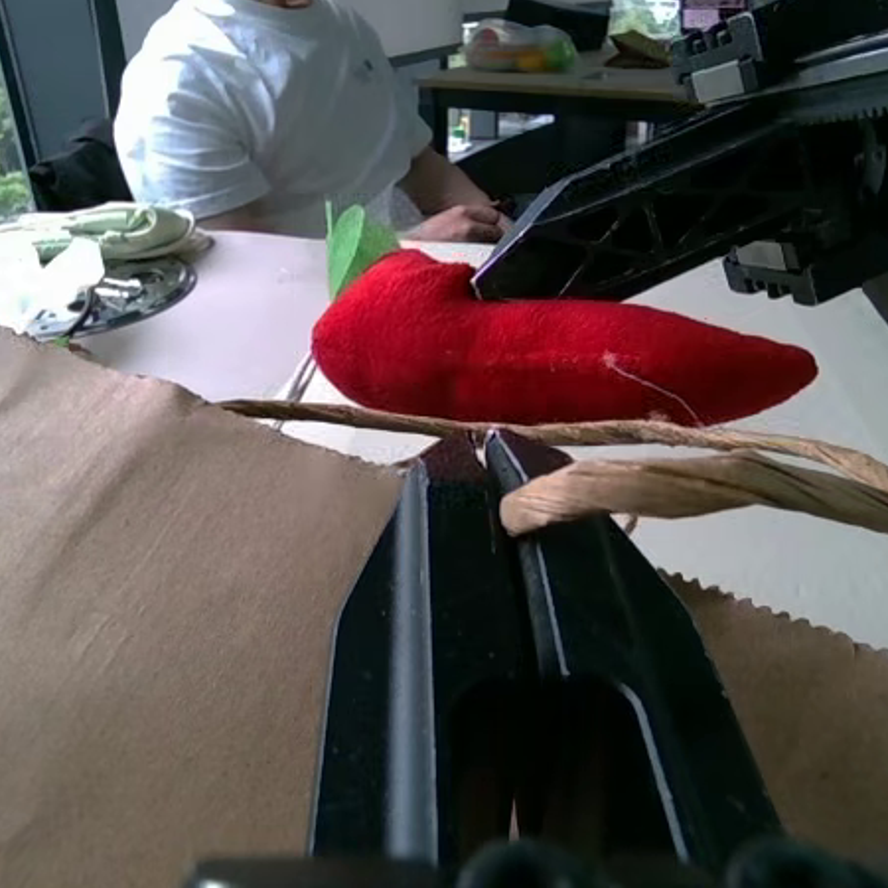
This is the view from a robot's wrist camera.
**In the frame, which way do you look from the white shirt at (277, 109) to find the red plush toy: down or up? Format: JSON**
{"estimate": "down"}

**Compared with 38 cm, is the white shirt at (277, 109) narrower? Format: JSON**
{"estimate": true}

**Seen from the wrist camera, is moving the red plush toy toward the paper bag at (72, 577) a move to the right or to the left? Format: JSON**
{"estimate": "left"}

